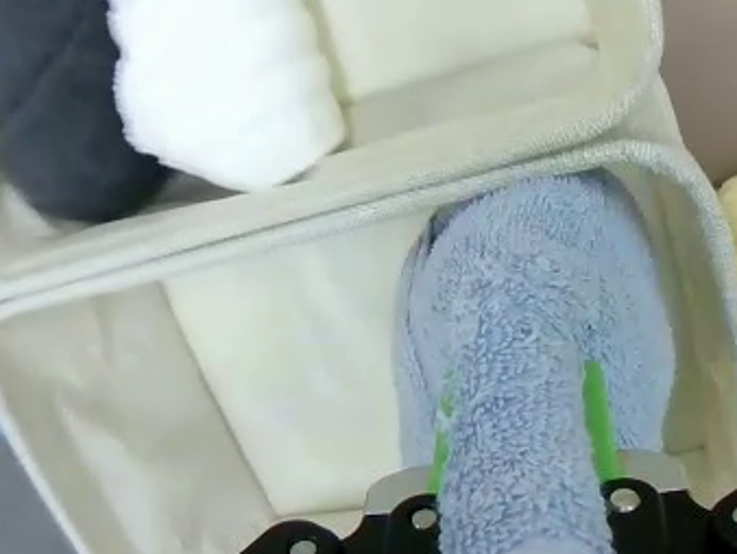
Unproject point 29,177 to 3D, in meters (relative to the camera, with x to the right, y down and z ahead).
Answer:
(-0.148, -0.040, 0.320)

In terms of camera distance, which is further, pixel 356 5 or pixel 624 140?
pixel 356 5

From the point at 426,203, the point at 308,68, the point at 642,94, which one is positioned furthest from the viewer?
the point at 308,68

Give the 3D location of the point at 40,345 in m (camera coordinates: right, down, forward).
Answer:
(-0.144, 0.032, 0.326)

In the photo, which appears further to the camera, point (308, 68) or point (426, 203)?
point (308, 68)

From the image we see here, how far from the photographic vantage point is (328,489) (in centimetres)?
44.3

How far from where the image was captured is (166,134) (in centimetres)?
29.4

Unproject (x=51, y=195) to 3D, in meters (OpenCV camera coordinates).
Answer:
(-0.139, -0.033, 0.325)

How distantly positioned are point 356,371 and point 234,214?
0.183 metres

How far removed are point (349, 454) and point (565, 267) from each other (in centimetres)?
28.7

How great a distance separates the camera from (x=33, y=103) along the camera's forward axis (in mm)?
303

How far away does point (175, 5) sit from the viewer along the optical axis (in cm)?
27.6

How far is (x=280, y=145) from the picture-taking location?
0.290 meters

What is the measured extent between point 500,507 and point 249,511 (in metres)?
0.363

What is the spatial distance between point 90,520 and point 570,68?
292 mm

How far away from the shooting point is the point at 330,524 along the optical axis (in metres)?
0.434

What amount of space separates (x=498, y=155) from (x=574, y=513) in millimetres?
128

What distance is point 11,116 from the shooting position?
1.008 ft

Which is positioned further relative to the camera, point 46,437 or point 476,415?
point 46,437

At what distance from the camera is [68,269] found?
26.1 centimetres

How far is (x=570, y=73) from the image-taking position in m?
0.311

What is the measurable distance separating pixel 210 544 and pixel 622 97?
1.061 ft

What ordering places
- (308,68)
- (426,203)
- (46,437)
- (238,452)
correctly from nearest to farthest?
(426,203), (308,68), (46,437), (238,452)
